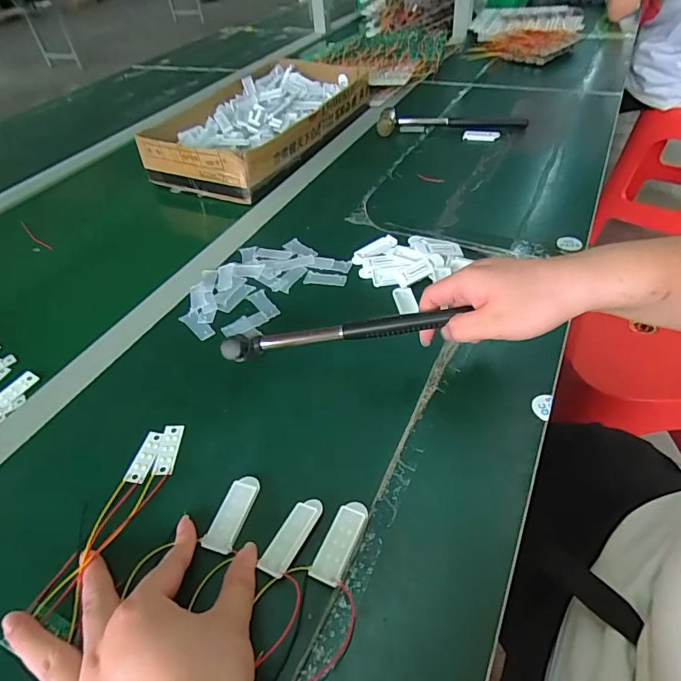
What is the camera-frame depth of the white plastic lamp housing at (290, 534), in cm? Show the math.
Edge pixels: (317, 499), (267, 574)
True span across the view: about 6.2 cm
Span in the image = sqrt((317 - 267)^2 + (574 - 499)^2) = 90 px
Focal length: about 450 px
Distance = focal length * true span / span in the image = 450 * 6.2 / 90 = 31.0 cm
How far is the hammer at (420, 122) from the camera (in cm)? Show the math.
Edge pixels: (377, 122), (529, 122)
True span across the view: about 26.7 cm
Span in the image = 529 - 377 = 152 px
Distance = focal length * true span / span in the image = 450 * 26.7 / 152 = 79.0 cm
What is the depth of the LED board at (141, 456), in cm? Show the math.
Edge pixels: (159, 433), (131, 483)
True span across the view: about 4.8 cm
Span in the image = sqrt((159 - 131)^2 + (483 - 433)^2) = 57 px
Distance = focal length * true span / span in the image = 450 * 4.8 / 57 = 37.9 cm
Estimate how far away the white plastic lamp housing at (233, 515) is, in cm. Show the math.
Edge pixels: (250, 476), (212, 551)
True span across the view: about 6.2 cm
Span in the image = sqrt((250 - 212)^2 + (551 - 476)^2) = 84 px
Distance = focal length * true span / span in the image = 450 * 6.2 / 84 = 33.2 cm
